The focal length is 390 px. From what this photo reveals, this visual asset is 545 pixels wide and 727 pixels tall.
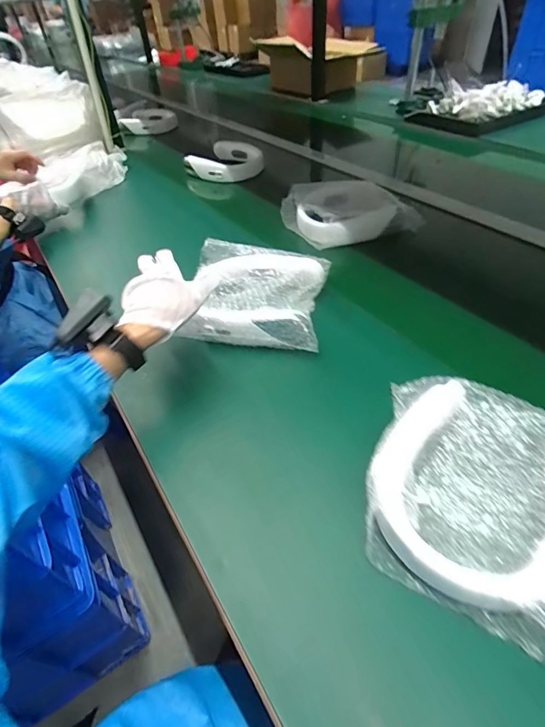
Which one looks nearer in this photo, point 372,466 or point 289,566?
point 372,466

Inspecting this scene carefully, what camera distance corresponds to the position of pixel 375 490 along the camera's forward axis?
367 mm

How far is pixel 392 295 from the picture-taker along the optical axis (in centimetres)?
71.6

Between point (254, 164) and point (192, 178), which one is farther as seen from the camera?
point (192, 178)

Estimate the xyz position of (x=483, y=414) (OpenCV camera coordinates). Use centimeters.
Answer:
(23.0, 5.5, 41.8)

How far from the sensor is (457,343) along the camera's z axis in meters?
0.643

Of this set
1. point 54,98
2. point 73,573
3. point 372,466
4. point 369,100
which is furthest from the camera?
point 369,100

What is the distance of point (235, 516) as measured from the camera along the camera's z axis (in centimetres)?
67.0

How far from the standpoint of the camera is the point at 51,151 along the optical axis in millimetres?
1062

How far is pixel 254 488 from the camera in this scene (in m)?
0.664

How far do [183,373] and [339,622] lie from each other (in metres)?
0.456

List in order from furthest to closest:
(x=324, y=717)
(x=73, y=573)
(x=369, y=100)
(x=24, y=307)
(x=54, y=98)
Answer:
1. (x=369, y=100)
2. (x=54, y=98)
3. (x=24, y=307)
4. (x=73, y=573)
5. (x=324, y=717)

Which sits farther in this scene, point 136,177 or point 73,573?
point 136,177

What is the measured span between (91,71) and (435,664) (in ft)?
4.831

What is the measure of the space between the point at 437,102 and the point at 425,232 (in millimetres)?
708

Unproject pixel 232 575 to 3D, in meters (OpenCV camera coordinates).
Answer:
(-0.068, 0.360, 0.655)

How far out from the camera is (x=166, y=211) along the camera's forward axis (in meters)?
1.161

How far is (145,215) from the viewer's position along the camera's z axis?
45.44 inches

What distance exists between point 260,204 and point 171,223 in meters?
0.284

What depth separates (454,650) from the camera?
20.57 inches

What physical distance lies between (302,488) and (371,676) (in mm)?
272

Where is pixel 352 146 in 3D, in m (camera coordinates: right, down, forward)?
(0.352, -0.951, 1.693)

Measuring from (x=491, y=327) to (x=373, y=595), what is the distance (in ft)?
1.517
